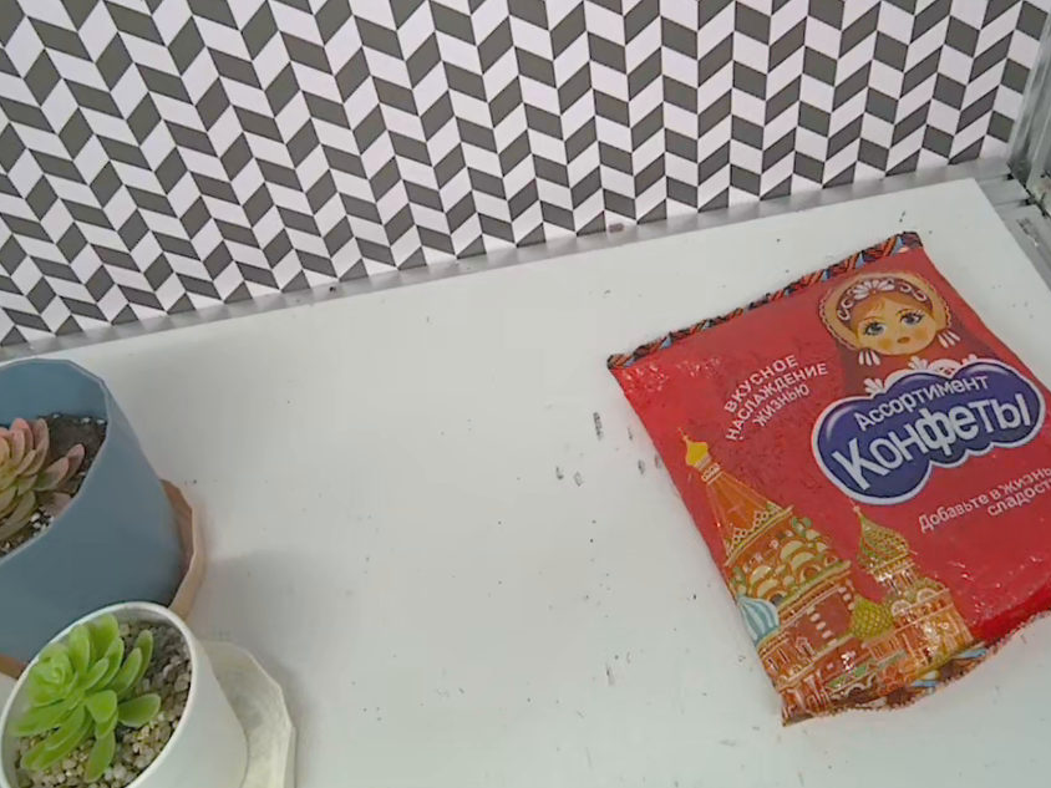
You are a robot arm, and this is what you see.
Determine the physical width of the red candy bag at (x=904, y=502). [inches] roughly 7.6 inches
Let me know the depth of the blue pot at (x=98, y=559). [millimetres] roughly 436 millimetres
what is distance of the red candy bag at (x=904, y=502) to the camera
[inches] roughly 16.7 inches
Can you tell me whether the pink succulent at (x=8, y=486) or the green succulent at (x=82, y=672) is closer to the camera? the green succulent
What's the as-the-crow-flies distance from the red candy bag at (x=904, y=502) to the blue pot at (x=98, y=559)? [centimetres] roughly 41.5 centimetres
